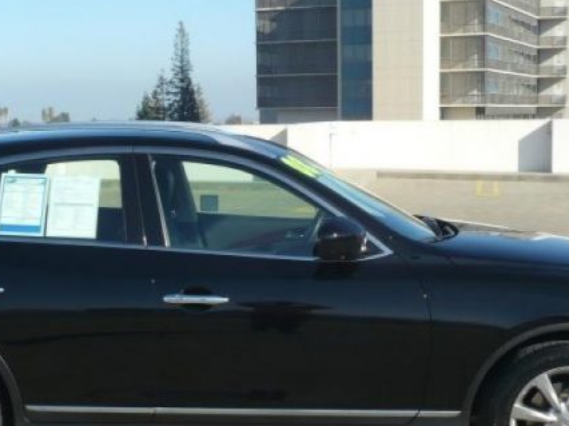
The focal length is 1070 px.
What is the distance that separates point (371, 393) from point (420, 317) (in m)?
0.41

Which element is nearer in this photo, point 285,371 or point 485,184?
point 285,371

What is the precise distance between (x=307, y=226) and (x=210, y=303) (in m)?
0.62

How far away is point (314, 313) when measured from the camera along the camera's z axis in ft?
15.7

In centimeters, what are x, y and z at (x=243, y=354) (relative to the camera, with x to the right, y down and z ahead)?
(-18, 64, 478)

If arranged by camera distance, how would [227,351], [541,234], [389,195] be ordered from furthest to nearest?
[389,195], [541,234], [227,351]

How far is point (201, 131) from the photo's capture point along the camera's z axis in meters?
5.52

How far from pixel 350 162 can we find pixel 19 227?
84.2ft

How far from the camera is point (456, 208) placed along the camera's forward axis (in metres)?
19.1

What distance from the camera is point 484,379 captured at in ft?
16.0

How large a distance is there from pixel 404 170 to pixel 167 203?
79.8 feet

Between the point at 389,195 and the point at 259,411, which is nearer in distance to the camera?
the point at 259,411

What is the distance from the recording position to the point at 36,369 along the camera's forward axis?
191 inches

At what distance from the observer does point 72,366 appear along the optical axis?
4.83m

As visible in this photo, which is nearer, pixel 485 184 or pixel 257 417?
pixel 257 417

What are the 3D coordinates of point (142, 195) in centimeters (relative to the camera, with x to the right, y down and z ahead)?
(-67, -8, 504)

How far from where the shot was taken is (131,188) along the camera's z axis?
5045 mm

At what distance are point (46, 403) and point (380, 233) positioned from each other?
1728 millimetres

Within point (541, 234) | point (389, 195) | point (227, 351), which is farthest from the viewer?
point (389, 195)

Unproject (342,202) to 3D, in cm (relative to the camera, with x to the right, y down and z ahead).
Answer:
(27, -5, 500)

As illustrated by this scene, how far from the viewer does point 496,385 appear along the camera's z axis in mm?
4831

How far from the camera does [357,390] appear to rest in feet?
15.8

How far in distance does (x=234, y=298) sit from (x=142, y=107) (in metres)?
58.4
